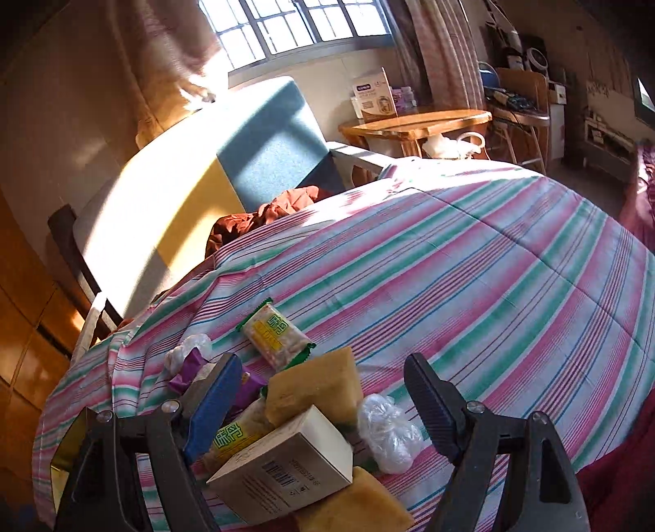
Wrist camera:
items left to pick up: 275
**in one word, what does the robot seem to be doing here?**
sorting

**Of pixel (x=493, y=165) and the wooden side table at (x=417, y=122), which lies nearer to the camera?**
Pixel (x=493, y=165).

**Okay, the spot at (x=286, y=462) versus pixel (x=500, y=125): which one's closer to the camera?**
The spot at (x=286, y=462).

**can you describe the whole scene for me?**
a dark gripper reaches over a striped cloth in pink, green, blue and white, where a small pile of boxes, packets and yellowish blocks sits. behind it there's a padded seat or headboard in cream, yellow and blue under a bright barred window. a wooden table and a chair with things on it are further back in the room.

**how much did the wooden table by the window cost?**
the photo can't tell me what the table cost.

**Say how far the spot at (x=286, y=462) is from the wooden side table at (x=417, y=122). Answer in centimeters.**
Roughly 99.5 cm.

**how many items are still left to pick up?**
275 items

